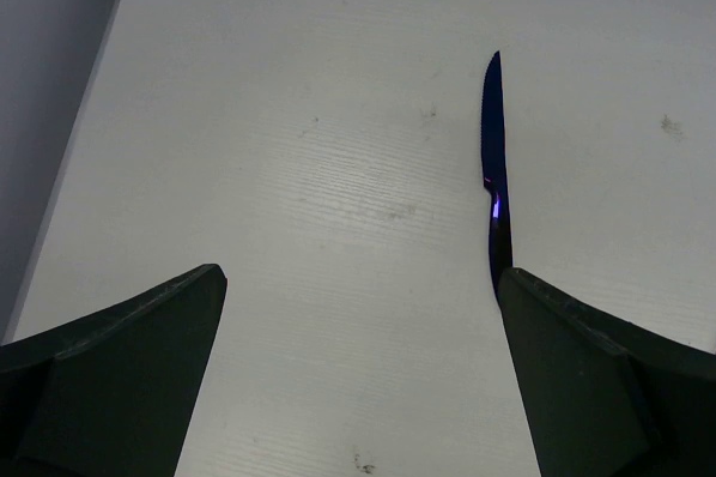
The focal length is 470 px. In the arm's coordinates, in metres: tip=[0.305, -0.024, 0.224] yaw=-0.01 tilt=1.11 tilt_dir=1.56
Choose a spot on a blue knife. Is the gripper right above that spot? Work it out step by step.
Blue knife: pixel (491, 168)
Going straight down, the gripper lands at: (368, 308)
Gap right in the image: about 0.096 m
Gap up in the image: about 0.108 m
Image right, in the arm's axes = (cos(yaw), sin(yaw)) = (cos(-0.01), sin(-0.01)) = (1.000, -0.010)
Image up, in the arm's axes = (-sin(yaw), cos(yaw)) = (0.010, 1.000)
Move = gap right * image right + gap up * image up = 0.096 * (1.000, -0.010) + 0.108 * (0.010, 1.000) = (0.097, 0.107) m
Goal = tip + move = (0.305, -0.024) + (0.097, 0.107) = (0.402, 0.083) m
Distance to move = sqrt(0.097^2 + 0.107^2) = 0.144 m
Lined up (within 0.02 m)? 0.144 >= 0.02, so no
